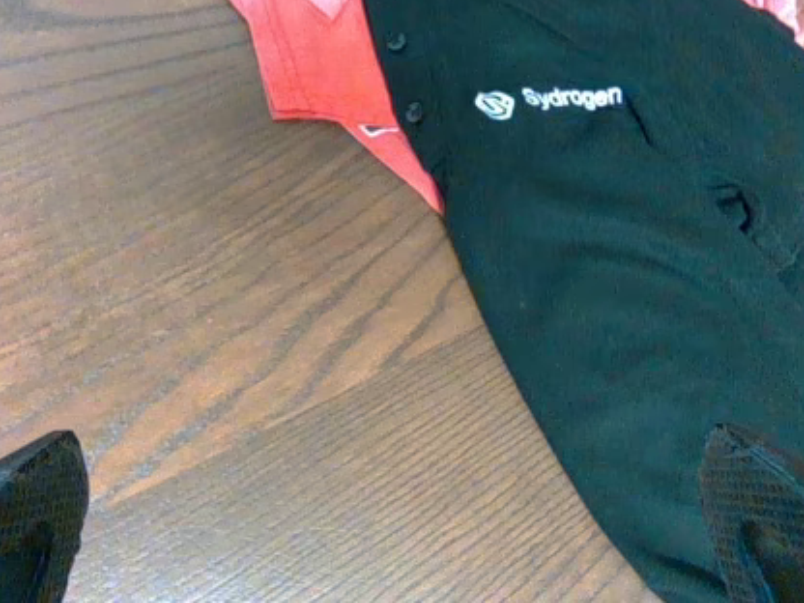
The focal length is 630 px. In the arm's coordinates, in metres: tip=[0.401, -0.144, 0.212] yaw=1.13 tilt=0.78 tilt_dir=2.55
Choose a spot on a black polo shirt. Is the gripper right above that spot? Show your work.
Black polo shirt: pixel (634, 132)
Spot straight below the gripper: (321, 477)
Error right in the picture ≈ 0.168 m
Error up in the picture ≈ 0.185 m
Picture right, in the arm's axes = (cos(yaw), sin(yaw)) = (cos(1.13), sin(1.13)) = (0.427, 0.904)
Picture up, in the arm's axes = (-sin(yaw), cos(yaw)) = (-0.904, 0.427)
Move = error right × picture right + error up × picture up = 0.168 × (0.427, 0.904) + 0.185 × (-0.904, 0.427) = (-0.096, 0.231) m
Target = tip + move = (0.401, -0.144) + (-0.096, 0.231) = (0.305, 0.087) m
Distance to move = √((-0.096)² + 0.231²) = 0.250 m
Lined up (within 0.02 m)? 0.250 ≥ 0.02, so no
